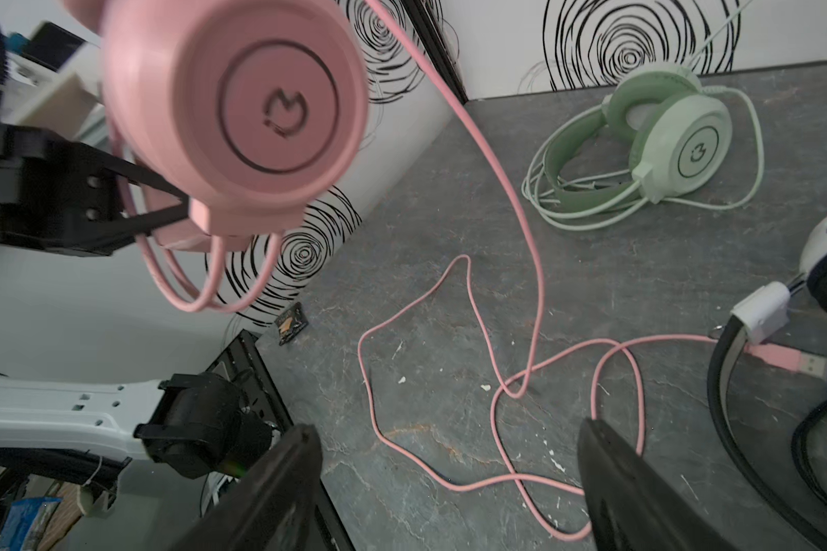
[request] If I tell someone standing where the camera is to look left of the pink headphones to find the green headset, is that correct advice?
[reply] No
[request] To place a caption next to the pink headphones inside the gap between the pink headphones and the gripper, should it sit to the right or left of the pink headphones?
[reply] Right
[request] Would it be a mistake to say the pink headphones is farther from the camera than the green headset?
[reply] Yes
[request] At a constant speed, which of the green headset or the pink headphones would the camera reach later if heading straight for it?
[reply] The green headset
[request] Is the pixel column number of the green headset lower than that of the image's centre column?
[reply] No
